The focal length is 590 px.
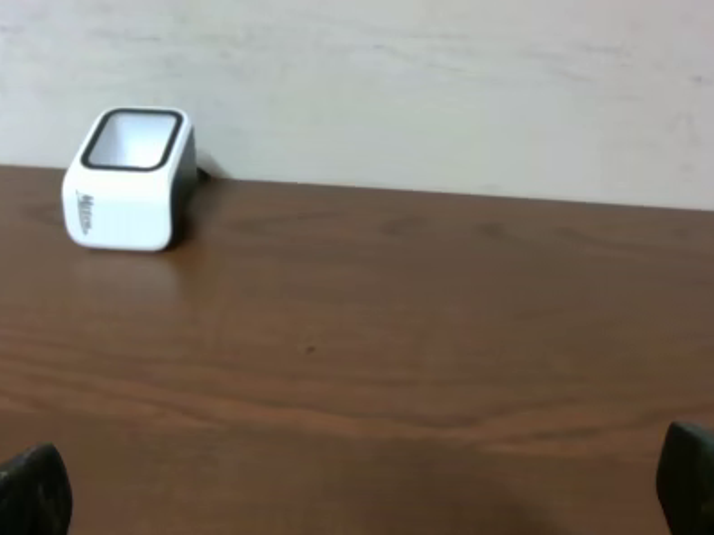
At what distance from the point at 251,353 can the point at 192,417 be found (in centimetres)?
6.2

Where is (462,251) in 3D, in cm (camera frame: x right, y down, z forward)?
(9.0, -1.4, 50.4)

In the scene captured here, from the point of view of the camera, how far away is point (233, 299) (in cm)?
42.7

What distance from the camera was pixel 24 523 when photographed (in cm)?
8.0

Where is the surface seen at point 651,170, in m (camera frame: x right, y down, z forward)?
(0.291, -0.096, 0.580)

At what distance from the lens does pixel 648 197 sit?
1.951ft

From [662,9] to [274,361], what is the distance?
17.45 inches

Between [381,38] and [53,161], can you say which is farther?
[53,161]

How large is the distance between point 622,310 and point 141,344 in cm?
34.4

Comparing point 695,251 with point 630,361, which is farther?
point 695,251

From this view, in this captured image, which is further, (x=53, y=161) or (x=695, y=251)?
(x=53, y=161)

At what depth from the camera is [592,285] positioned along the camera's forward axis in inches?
18.41

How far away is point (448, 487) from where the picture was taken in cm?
29.4

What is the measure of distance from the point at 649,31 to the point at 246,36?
360 mm

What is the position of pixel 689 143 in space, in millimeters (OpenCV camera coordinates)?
(319, -119, 564)

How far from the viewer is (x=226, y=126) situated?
23.06 inches

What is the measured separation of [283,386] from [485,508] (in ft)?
0.440

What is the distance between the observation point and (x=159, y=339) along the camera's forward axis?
0.383 m

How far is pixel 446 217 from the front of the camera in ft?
1.829

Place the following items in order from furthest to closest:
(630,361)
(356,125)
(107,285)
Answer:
(356,125) > (107,285) > (630,361)

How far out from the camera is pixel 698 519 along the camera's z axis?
85mm

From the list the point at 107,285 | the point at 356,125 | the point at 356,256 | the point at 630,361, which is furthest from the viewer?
the point at 356,125

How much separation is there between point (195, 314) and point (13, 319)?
0.121 meters
